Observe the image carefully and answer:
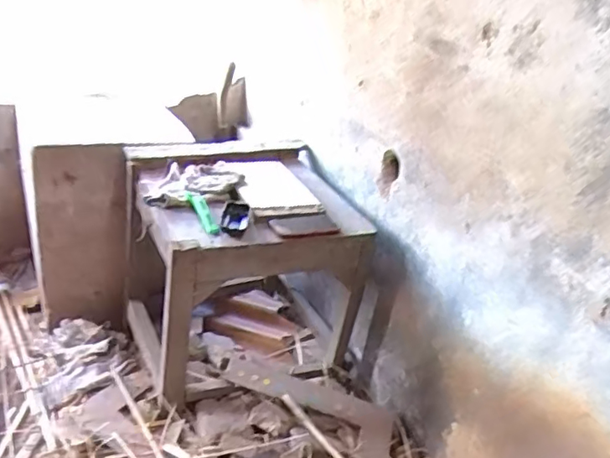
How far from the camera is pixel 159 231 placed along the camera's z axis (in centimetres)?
114.4

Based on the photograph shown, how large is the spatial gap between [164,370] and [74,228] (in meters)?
0.380

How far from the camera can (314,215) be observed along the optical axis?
1157 mm

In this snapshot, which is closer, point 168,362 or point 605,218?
point 605,218

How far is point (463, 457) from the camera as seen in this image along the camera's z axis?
108.0cm

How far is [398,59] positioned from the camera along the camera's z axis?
3.730 feet

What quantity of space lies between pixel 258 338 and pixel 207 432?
358 millimetres

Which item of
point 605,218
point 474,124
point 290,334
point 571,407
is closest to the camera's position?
point 605,218

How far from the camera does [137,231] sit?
1217 millimetres

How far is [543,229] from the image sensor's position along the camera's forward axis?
879 millimetres

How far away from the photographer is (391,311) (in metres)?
1.240

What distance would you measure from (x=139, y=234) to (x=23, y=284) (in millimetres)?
498

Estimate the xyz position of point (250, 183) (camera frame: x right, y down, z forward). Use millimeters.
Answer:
(-118, -99, 1234)

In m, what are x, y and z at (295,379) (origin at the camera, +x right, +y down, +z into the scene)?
(-0.022, 0.339, 1.279)

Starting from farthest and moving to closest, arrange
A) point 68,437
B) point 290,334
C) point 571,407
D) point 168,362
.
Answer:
point 290,334, point 168,362, point 68,437, point 571,407

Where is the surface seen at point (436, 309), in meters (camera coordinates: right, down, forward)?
(0.257, 0.158, 1.111)

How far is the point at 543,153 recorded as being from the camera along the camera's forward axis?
0.862 meters

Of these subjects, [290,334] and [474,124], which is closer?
[474,124]

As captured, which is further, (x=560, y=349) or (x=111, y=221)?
(x=111, y=221)

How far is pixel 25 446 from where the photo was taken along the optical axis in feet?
3.527

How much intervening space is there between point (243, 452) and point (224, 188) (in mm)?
528

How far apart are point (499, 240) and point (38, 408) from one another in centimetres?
94.8

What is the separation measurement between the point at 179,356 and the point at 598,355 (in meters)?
0.805
